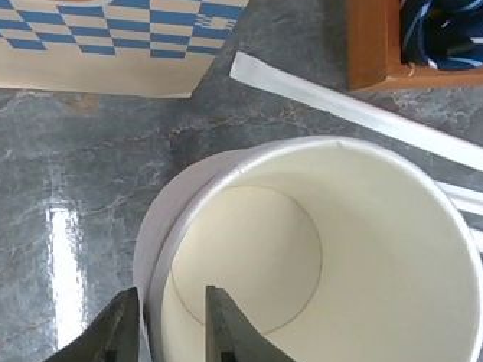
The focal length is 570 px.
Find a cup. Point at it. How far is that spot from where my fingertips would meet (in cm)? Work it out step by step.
Where the fingertips would meet: pixel (170, 303), depth ≈ 14.9 cm
Cup: pixel (339, 248), depth ≈ 20.7 cm
Forward = object depth − fingertip depth = 20.7 − 14.9 = 5.8 cm
Right of the fingertips ≈ 6.1 cm
Down from the fingertips ≈ -1.3 cm
Total distance = √(forward² + right² + down²) = √(5.8² + 6.1² + (-1.3)²) = 8.5 cm
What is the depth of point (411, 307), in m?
0.170
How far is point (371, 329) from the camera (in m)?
0.184
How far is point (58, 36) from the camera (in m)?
0.173
